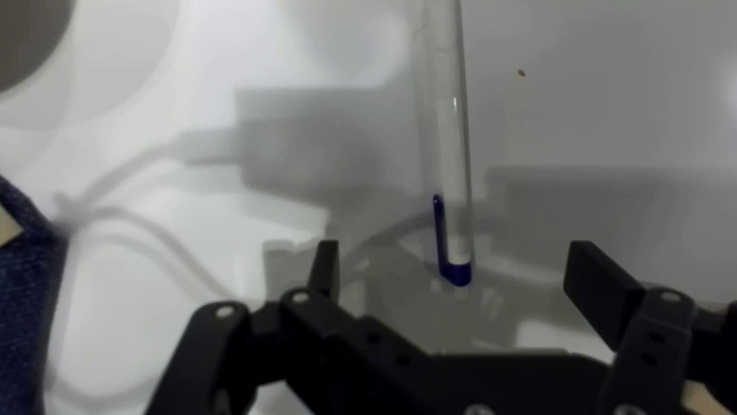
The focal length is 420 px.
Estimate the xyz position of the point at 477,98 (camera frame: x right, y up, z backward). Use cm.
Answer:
(4.4, 4.7, -17.8)

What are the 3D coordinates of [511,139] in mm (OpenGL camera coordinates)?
(61, 31, -186)

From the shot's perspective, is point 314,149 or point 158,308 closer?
point 314,149

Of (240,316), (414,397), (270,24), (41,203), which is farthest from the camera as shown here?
(41,203)

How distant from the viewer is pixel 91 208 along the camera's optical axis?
0.617 feet

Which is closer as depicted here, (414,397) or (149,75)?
(414,397)

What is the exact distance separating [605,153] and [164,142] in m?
0.193

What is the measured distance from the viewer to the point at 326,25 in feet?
0.542

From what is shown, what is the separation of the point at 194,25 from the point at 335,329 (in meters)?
0.134

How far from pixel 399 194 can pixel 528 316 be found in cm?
9.8

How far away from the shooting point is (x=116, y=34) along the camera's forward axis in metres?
0.163

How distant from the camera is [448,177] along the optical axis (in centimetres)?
18.7

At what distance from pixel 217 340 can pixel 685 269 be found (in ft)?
0.748

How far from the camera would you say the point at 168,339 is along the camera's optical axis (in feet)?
0.706

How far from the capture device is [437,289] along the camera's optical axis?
21.3 centimetres

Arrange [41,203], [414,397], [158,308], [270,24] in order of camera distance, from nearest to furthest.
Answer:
[414,397] → [270,24] → [41,203] → [158,308]

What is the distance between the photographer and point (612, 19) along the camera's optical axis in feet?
0.556

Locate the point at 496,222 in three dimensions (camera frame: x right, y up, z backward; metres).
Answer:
(0.059, -0.006, -0.201)

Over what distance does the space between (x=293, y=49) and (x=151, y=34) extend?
0.178 feet

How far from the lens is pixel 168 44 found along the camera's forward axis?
165 millimetres

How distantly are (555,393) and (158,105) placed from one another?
0.565 ft

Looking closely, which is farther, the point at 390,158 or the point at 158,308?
the point at 158,308

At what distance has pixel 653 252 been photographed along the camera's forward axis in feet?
0.691
